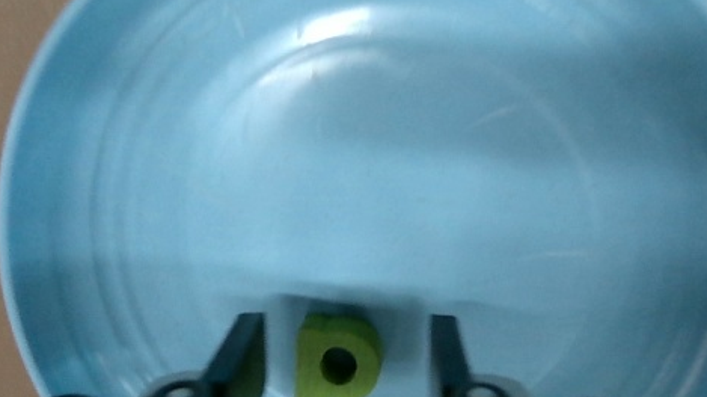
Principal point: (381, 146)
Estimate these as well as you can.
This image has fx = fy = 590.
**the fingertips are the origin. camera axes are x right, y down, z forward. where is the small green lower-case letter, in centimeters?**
(-0.2, -0.5, 0.1)

